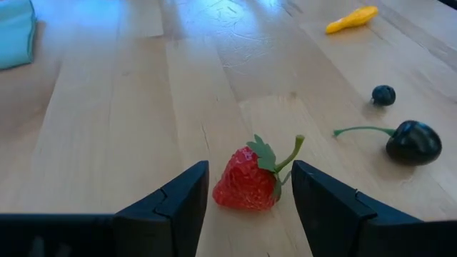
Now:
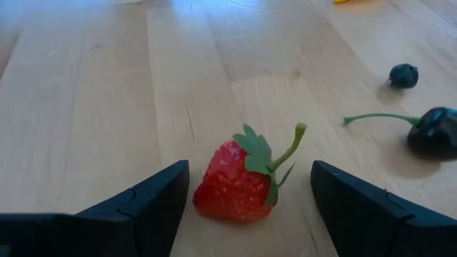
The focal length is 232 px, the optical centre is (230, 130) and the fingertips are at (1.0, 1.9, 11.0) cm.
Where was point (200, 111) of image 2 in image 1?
[213, 126]
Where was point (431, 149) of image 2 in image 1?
[405, 155]
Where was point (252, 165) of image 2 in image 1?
[262, 165]
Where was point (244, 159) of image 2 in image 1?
[256, 160]
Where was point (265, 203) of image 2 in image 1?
[270, 196]
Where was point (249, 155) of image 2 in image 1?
[260, 158]
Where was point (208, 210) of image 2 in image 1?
[225, 200]
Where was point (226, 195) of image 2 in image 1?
[239, 188]
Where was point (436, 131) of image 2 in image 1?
[407, 140]
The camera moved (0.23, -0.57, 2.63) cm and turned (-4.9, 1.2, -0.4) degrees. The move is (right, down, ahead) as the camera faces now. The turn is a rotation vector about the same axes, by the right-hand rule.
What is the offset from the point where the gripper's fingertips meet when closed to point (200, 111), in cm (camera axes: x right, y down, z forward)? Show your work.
In image 1: (213, 126)
Lens distortion: small
Without the rotation = (213, 126) rotated by (4.9, -1.2, 0.4) degrees = (208, 106)
Parallax in x = 208 − 200 = 8 px, too small to triangulate
Depth by eye ≈ 13.4 cm
Right of the camera = (x − centre x) × depth ÷ focal length = (200 − 230) × 13.4 ÷ 232 = -1.7 cm
Down from the camera = (y − centre y) × depth ÷ focal length = (111 − 130) × 13.4 ÷ 232 = -1.1 cm
Offset = (right, down, depth) − fingertips = (-1.7, -1.1, 13.4) − (1.0, 1.9, 11.0) = (-2.7, -3.0, 2.4) cm
Between the fingers? no
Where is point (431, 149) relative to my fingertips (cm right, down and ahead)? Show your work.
In image 1: (405, 155)
Lens distortion: small
Without the rotation = (405, 155) rotated by (4.9, -1.2, 0.4) degrees = (396, 136)
Parallax in x = 396 − 431 = -35 px
Pixels from centre = 396 − 230 = 166 px
Depth = (focal length × move right − pixels from centre × move ahead) ÷ parallax = (232 × 0.23 − 166 × 2.63) ÷ (-35) = (53.36 − 436.58) ÷ (-35) = -383.22 ÷ (-35) = 10.9 cm
Right of the camera ≈ 9.6 cm
Down from the camera ≈ 0.9 cm
Offset = (right, down, depth) − fingertips = (9.6, 0.9, 10.9) − (1.0, 1.9, 11.0) = (8.6, -1.0, -0.1) cm
Between the fingers? no
